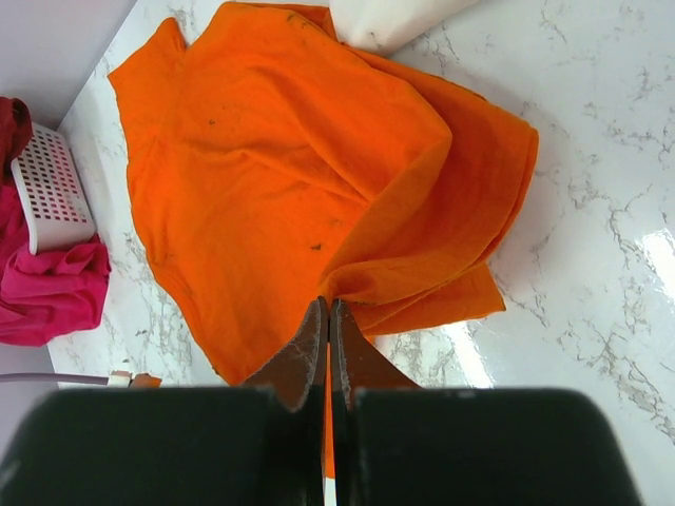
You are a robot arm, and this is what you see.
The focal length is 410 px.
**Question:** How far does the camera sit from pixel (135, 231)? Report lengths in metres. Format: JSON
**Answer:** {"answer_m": 0.593}

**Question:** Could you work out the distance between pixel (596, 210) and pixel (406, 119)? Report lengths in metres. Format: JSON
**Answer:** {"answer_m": 0.143}

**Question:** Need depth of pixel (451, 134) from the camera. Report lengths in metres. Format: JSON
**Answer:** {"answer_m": 0.279}

